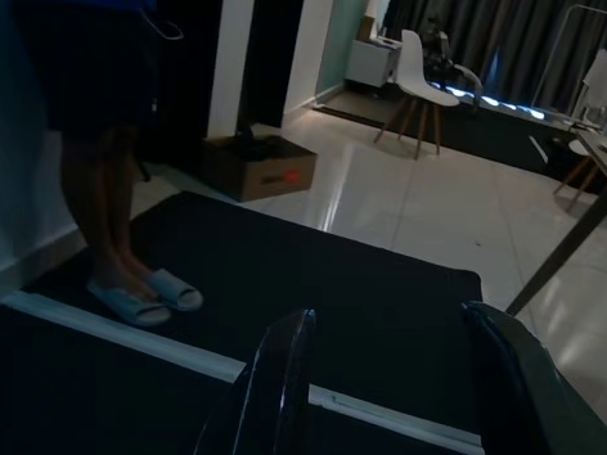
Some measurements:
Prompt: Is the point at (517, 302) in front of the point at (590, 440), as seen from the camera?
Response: no

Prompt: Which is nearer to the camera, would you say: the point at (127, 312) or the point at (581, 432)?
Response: point at (581, 432)

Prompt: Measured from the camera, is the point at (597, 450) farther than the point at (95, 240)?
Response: no

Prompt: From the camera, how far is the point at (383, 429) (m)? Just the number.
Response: 1.168

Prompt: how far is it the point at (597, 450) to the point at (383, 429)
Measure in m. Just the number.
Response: 1.194

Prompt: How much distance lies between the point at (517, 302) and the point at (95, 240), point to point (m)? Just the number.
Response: 1.173

